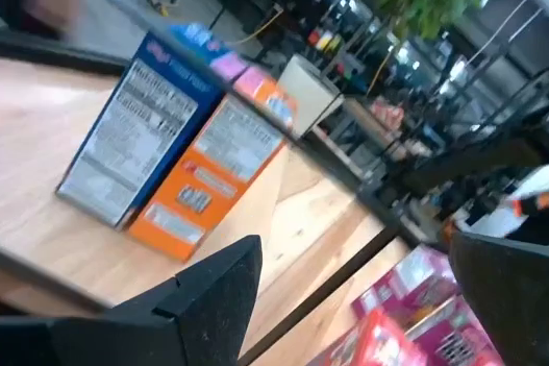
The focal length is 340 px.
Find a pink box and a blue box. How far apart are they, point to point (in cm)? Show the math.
Pink box: at (417, 286), depth ≈ 37.2 cm
Blue box: at (161, 103), depth ≈ 16.4 cm
Difference across the image ≈ 23.6 cm
Depth difference = 37.2 - 16.4 = 20.8 cm
Total distance = √(difference across the image² + depth difference²) = √(23.6² + 20.8²) = 31.5 cm
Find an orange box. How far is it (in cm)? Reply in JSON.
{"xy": [235, 145], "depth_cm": 17.7}
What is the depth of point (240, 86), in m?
0.168
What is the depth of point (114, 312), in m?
0.063
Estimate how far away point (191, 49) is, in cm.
15.5
